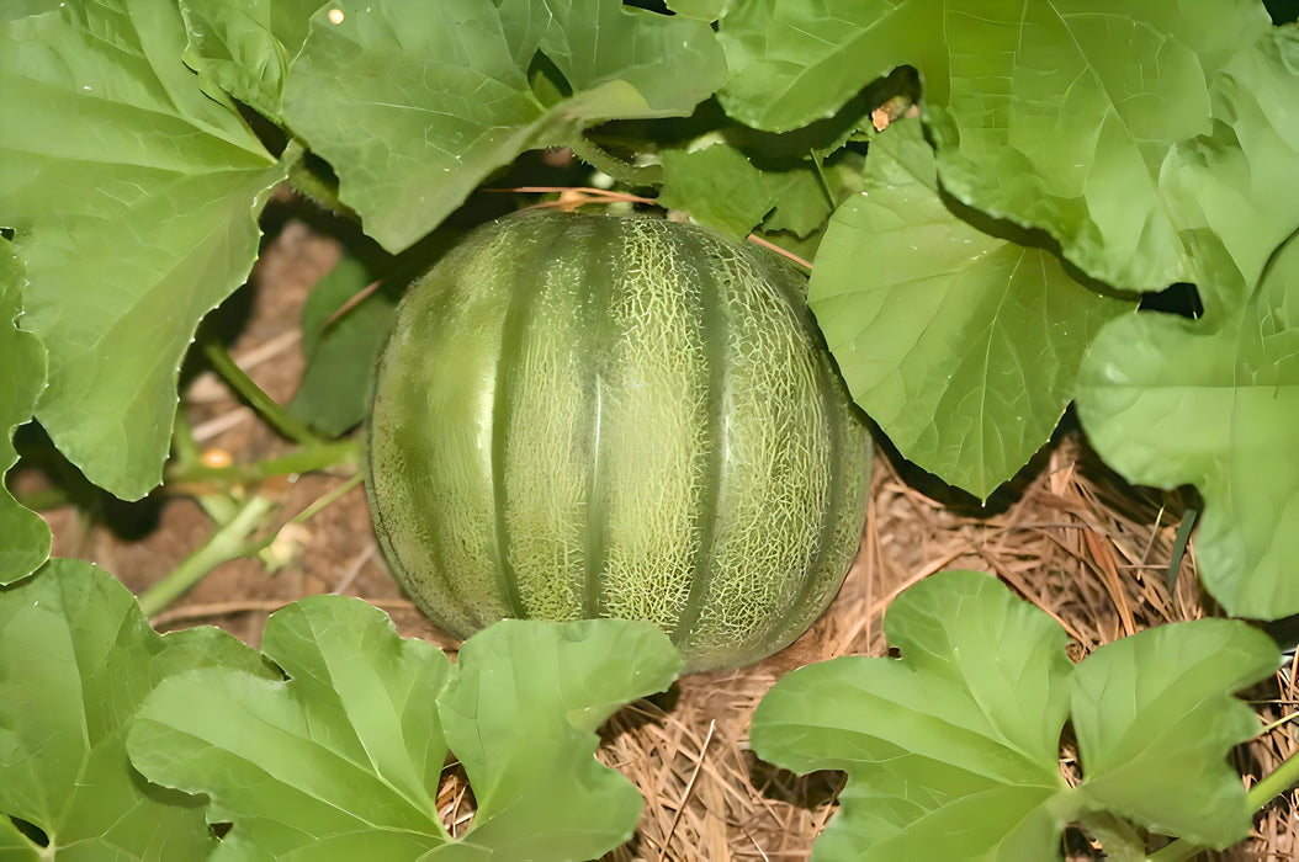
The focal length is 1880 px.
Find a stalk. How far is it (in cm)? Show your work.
Position in the image: (207, 557)
Edge pixels: (143, 611), (270, 501)
Size in the image = √((270 - 143)² + (611 - 501)²) = 168 px
Actual size ≈ 6.2 cm
Depth = focal length × actual size / size in the image = 1880 × 6.2 / 168 = 69.4 cm
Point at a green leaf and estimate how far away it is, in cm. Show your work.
Position in the image: (948, 320)
Edge pixels: (870, 147), (1029, 456)
Size in the image = √((1029 - 870)² + (456 - 147)²) = 348 px
Actual size ≈ 10.7 cm
Depth = focal length × actual size / size in the image = 1880 × 10.7 / 348 = 57.8 cm
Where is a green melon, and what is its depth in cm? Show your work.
Position in the image: (616, 435)
Edge pixels: (378, 368), (862, 509)
Size in the image = √((862 - 378)² + (509 - 368)²) = 504 px
Actual size ≈ 15.2 cm
Depth = focal length × actual size / size in the image = 1880 × 15.2 / 504 = 56.7 cm
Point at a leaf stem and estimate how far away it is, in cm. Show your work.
Position in the image: (272, 464)
Edge pixels: (168, 480), (359, 451)
Size in the image = √((359 - 168)² + (480 - 451)²) = 193 px
Actual size ≈ 7.1 cm
Depth = focal length × actual size / size in the image = 1880 × 7.1 / 193 = 69.2 cm
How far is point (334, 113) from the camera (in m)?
0.544
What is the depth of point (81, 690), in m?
0.599
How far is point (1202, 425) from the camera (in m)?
0.532
